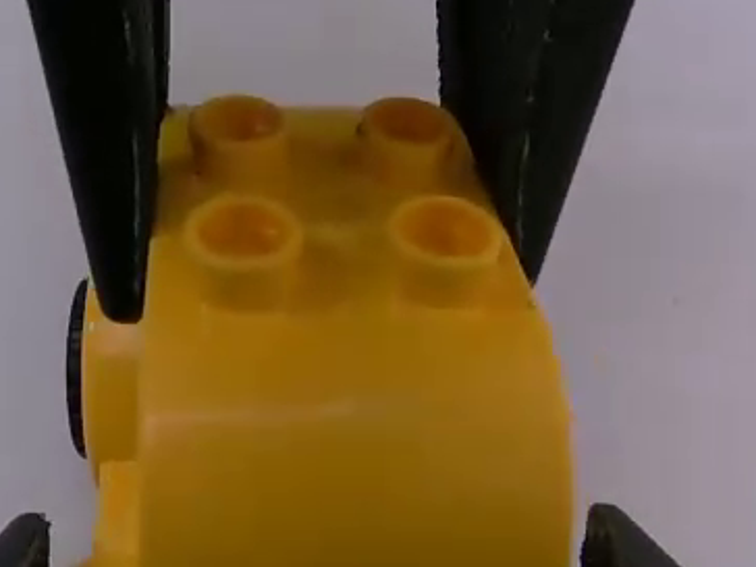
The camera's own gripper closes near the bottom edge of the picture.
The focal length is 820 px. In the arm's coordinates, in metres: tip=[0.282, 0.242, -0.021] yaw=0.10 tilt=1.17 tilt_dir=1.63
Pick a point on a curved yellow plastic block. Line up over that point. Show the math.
Curved yellow plastic block: pixel (352, 484)
Spot straight below the gripper: (328, 563)
Offset right in the image ≈ -0.002 m
Offset up in the image ≈ -0.010 m, after correcting for the viewing angle (in raw pixels, the point is above the landing spot)
Image right, in the arm's axes = (cos(yaw), sin(yaw)) = (cos(0.10), sin(0.10)) = (0.995, 0.100)
Image up, in the arm's axes = (-sin(yaw), cos(yaw)) = (-0.100, 0.995)
Move = offset right × image right + offset up × image up = -0.002 × (0.995, 0.100) + (-0.010) × (-0.100, 0.995) = (-0.001, -0.010) m
Goal = tip + move = (0.282, 0.242) + (-0.001, -0.010) = (0.281, 0.232) m
Length of the move = √((-0.001)² + (-0.010)²) = 0.010 m
Lined up before moving (within 0.02 m)? 0.010 < 0.02, so yes
